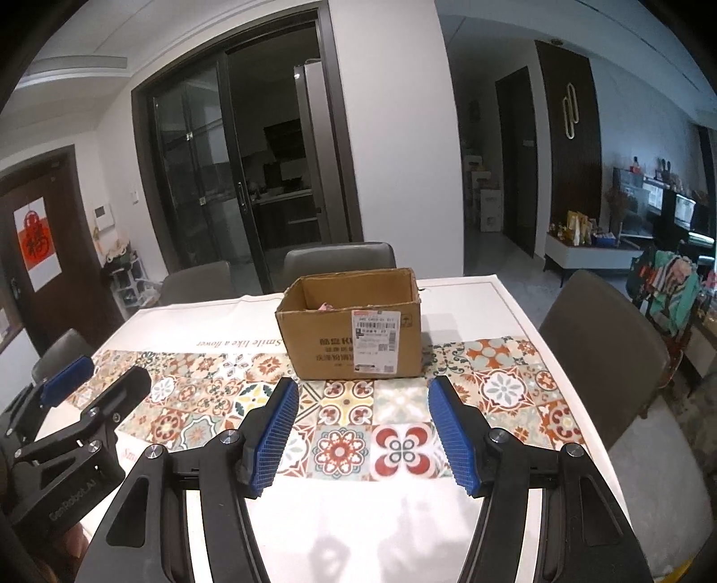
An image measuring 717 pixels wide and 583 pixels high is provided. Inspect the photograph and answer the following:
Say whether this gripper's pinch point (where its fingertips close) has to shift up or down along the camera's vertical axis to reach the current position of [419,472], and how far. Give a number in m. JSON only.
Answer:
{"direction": "down", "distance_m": 0.183}

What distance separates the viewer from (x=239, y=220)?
65.90 inches

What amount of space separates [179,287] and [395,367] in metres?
0.921

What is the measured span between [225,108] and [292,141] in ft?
6.784

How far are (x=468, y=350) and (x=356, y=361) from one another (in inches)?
8.85

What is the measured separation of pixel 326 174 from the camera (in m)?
1.548

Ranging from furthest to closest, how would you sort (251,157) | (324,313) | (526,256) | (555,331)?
(251,157) > (526,256) > (555,331) > (324,313)

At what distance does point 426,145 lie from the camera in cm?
125.9

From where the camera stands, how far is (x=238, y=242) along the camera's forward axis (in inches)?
69.35

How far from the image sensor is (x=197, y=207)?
161.9cm

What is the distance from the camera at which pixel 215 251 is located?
1.798m

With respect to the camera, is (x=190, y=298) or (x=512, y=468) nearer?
(x=512, y=468)

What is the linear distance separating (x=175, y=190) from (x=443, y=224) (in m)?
1.872

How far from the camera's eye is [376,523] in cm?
26.5

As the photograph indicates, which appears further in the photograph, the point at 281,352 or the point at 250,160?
the point at 250,160

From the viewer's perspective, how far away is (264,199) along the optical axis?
336.0 centimetres

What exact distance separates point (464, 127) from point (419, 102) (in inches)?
105.09

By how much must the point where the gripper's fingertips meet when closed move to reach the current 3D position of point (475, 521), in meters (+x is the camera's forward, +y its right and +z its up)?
(0.113, 0.136, -0.223)

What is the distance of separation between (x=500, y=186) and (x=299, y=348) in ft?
11.809

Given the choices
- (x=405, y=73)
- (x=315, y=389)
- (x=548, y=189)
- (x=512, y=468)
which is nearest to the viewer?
(x=512, y=468)

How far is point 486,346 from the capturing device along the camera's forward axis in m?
0.514

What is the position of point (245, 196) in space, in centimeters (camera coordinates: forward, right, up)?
(156.4, -75.2, 72.5)

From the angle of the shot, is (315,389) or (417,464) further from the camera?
(315,389)

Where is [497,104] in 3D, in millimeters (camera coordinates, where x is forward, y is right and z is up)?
(2407, 1669, 2530)

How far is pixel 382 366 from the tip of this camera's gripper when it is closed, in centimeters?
34.2

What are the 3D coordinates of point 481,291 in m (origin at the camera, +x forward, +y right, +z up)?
(0.699, 0.321, 0.047)

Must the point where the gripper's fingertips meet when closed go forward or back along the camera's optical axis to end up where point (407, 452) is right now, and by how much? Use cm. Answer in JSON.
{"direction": "forward", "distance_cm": 22.2}
